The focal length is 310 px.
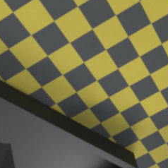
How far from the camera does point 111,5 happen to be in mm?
119

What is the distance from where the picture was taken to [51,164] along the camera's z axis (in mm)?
156

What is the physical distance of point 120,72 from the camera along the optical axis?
13.5cm

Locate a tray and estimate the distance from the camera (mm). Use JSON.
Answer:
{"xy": [38, 153], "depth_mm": 152}

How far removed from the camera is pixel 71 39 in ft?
0.411

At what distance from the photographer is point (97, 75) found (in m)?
0.135

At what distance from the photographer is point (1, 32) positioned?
0.400 feet

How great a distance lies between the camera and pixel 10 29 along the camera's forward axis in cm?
12.2
